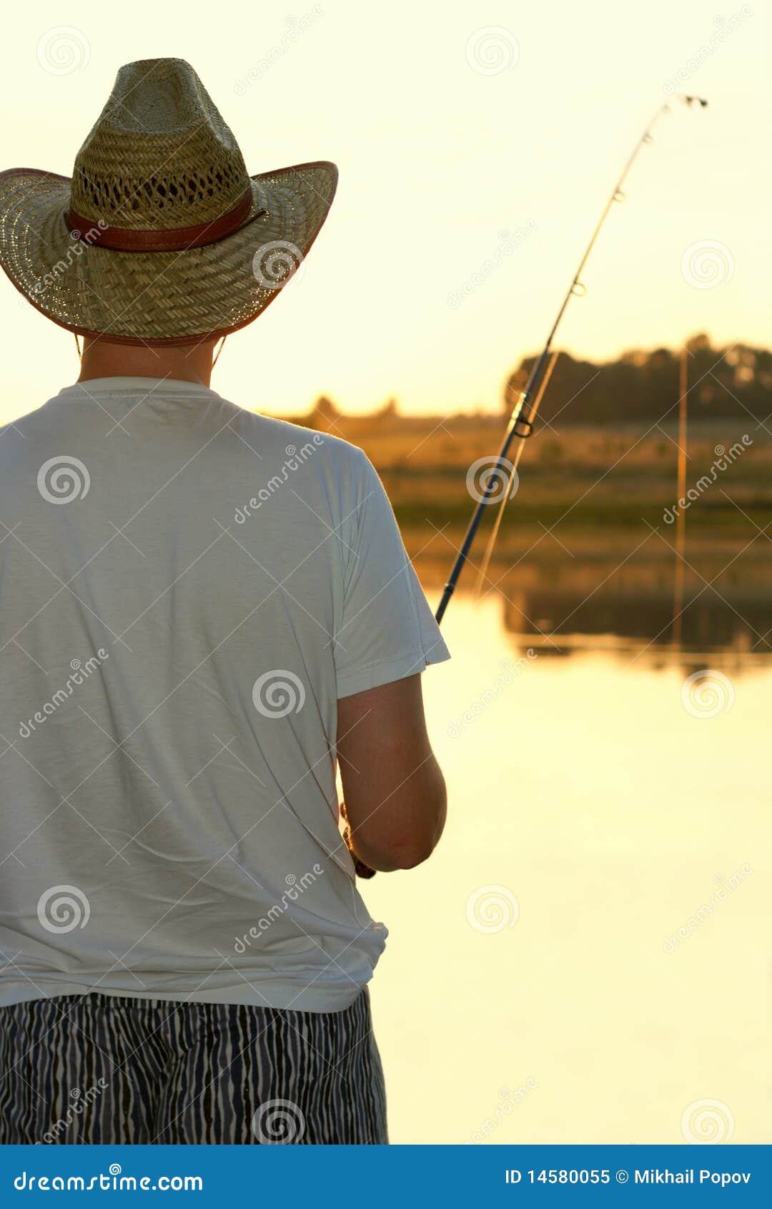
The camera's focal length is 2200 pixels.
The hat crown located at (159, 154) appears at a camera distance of 222cm.
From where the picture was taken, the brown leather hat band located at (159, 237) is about 220cm away.
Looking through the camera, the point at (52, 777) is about 211cm away.
